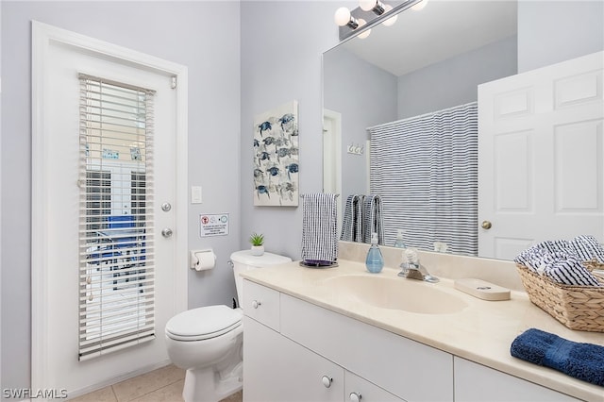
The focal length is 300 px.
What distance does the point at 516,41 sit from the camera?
3.35ft

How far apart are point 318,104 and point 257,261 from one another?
0.99m

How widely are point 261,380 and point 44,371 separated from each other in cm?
124

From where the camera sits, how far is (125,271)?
184cm

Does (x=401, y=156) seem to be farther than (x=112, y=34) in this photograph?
No

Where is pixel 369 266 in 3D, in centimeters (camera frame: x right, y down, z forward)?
(30, 29, 133)

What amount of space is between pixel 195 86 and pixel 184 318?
5.04 feet

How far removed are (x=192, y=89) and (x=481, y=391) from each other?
86.8 inches

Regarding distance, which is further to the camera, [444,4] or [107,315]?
[107,315]

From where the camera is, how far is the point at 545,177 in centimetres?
93

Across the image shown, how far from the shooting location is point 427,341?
0.69 metres

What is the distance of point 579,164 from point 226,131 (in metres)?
2.01

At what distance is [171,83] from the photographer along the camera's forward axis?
204 cm

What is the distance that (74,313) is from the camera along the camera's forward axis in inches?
66.8

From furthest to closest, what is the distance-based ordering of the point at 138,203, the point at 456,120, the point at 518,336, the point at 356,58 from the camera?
the point at 138,203
the point at 356,58
the point at 456,120
the point at 518,336

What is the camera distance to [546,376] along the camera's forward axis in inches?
21.1

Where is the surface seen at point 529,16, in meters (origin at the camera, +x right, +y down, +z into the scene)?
(0.77, -0.62, 1.00)

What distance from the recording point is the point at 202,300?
6.98ft

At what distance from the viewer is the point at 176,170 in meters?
2.03

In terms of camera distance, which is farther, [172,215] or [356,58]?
[172,215]

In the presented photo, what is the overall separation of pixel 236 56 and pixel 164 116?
771 millimetres

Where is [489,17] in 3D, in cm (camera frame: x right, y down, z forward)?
(69, -68, 110)

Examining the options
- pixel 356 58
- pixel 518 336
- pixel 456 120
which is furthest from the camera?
pixel 356 58
